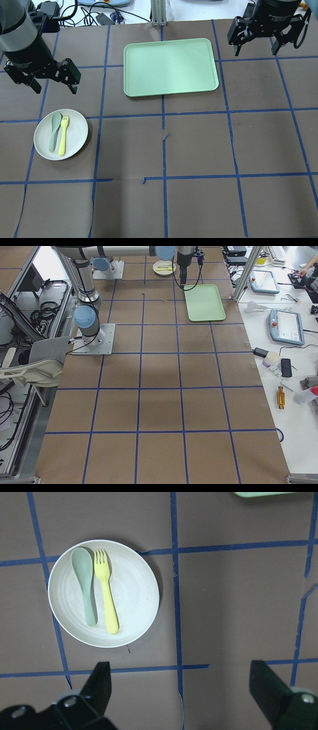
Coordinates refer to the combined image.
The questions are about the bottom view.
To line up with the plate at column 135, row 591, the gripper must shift left.
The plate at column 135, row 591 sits 433 mm from the camera.
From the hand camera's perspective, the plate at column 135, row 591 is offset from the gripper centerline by 16 mm up.
